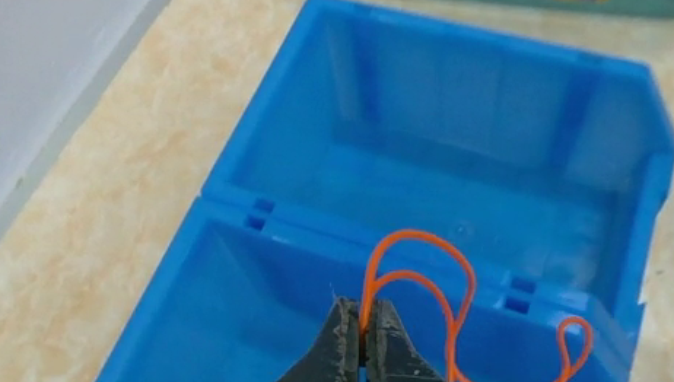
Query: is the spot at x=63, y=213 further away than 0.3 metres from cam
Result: yes
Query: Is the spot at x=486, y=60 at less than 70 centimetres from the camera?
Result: yes
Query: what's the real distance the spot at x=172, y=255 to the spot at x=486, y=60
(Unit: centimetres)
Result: About 21.0 centimetres apart.
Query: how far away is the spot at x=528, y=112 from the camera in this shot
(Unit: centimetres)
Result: The camera is 39.4 centimetres from the spot at x=528, y=112.
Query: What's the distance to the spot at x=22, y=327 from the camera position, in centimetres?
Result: Estimated at 43.5 centimetres.
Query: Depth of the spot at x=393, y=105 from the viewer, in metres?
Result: 0.444 metres.
